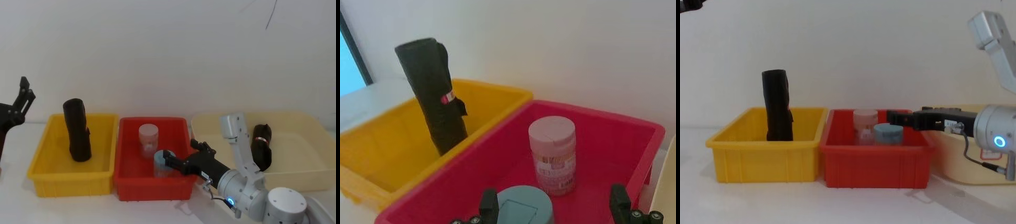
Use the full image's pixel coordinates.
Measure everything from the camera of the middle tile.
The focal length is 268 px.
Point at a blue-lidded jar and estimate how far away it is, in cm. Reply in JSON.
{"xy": [523, 218], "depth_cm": 18.4}
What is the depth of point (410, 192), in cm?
23.5
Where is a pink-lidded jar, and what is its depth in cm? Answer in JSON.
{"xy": [553, 152], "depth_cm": 26.7}
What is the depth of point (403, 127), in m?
0.393
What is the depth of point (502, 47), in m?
0.437
